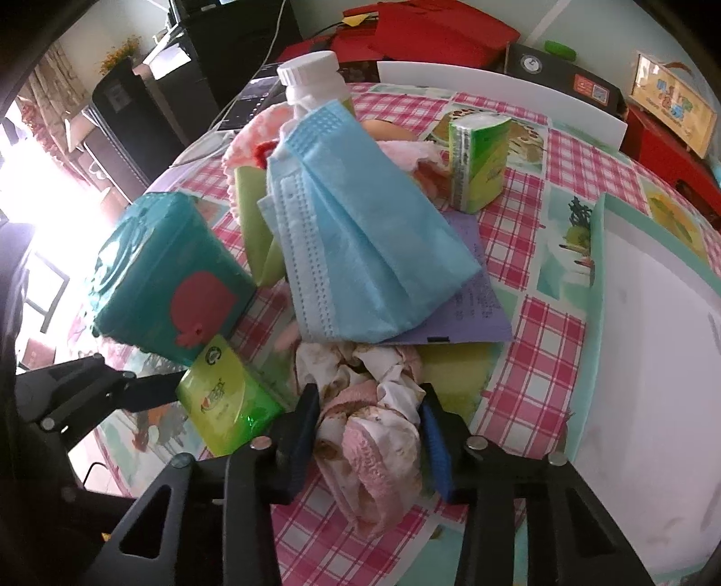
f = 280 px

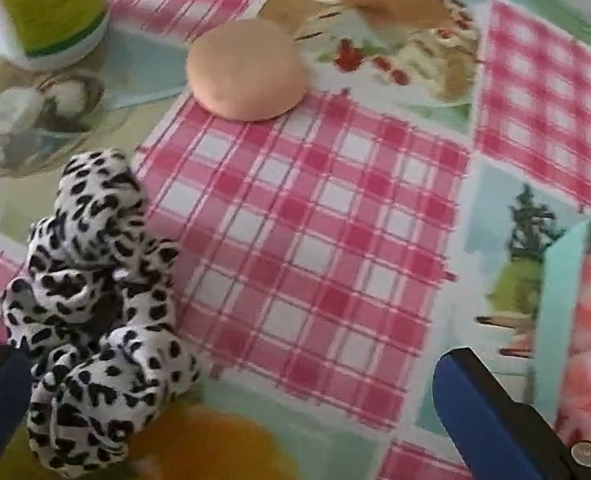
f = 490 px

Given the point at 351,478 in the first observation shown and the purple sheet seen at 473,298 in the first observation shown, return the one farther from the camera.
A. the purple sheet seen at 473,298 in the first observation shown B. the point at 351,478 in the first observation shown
A.
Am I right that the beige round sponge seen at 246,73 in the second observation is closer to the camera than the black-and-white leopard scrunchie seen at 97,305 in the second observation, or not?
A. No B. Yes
A.
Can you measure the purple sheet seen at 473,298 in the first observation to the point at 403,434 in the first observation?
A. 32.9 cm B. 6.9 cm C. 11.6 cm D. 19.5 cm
B.
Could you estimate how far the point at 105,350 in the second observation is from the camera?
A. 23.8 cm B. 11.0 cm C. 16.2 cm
B.
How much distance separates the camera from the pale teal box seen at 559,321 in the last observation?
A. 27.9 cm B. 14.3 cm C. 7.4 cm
B.
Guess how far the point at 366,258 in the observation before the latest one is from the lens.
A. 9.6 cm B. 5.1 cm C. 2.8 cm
A.
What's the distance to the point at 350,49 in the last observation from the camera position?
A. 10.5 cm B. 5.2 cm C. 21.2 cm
C.
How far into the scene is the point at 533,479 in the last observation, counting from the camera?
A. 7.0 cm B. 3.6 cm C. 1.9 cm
A.
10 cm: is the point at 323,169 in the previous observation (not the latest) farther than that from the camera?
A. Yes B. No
B.
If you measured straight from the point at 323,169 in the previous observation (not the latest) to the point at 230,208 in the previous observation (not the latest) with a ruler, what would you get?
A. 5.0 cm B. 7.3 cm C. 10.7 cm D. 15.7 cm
D.
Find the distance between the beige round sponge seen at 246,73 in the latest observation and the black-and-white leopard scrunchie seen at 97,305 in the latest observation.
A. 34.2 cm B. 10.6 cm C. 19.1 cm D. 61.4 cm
B.
